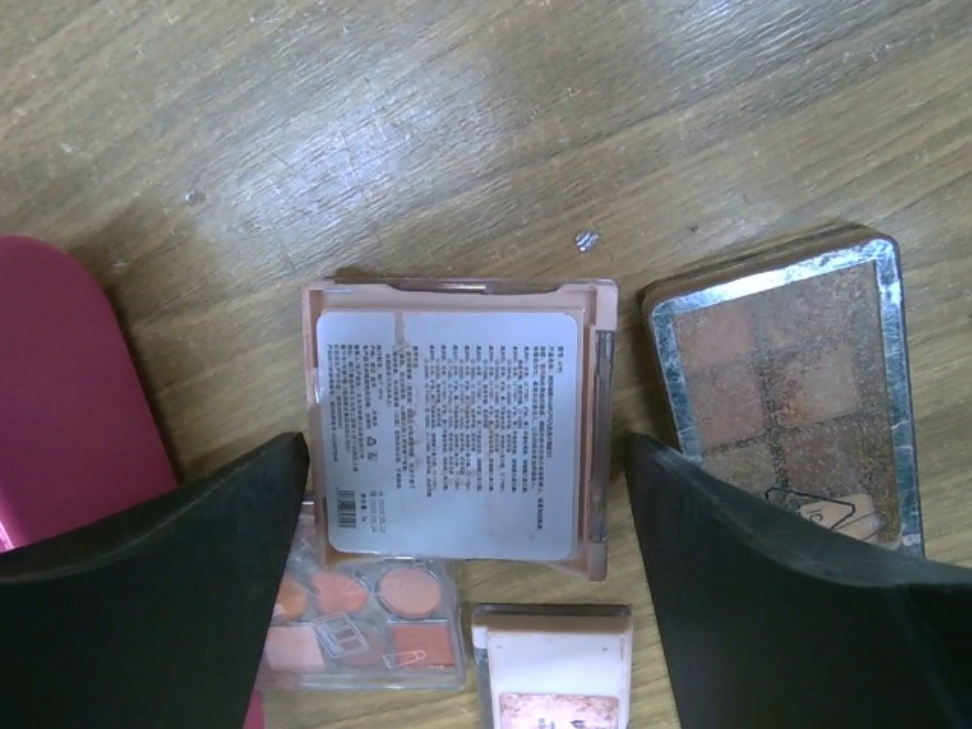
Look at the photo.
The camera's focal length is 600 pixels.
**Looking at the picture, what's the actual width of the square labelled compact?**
It measures about 6.8 cm.

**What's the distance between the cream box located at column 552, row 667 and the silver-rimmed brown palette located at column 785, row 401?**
10.0 cm or so.

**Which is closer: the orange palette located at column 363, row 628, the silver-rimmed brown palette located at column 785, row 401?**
The nearer one is the silver-rimmed brown palette.

